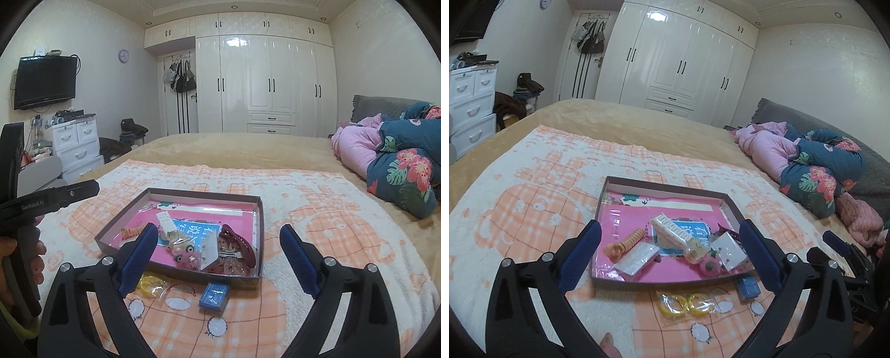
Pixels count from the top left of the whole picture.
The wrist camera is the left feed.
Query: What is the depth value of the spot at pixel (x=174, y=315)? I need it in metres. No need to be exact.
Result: 0.17m
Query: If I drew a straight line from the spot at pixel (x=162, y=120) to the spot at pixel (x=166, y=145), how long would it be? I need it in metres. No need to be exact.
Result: 2.51m
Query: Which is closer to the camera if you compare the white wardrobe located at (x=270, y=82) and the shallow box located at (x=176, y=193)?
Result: The shallow box
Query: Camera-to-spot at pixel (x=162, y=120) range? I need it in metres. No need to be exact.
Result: 3.31m
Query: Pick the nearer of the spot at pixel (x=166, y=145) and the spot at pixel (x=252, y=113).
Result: The spot at pixel (x=166, y=145)
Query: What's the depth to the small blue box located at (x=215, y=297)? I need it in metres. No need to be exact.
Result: 0.18m
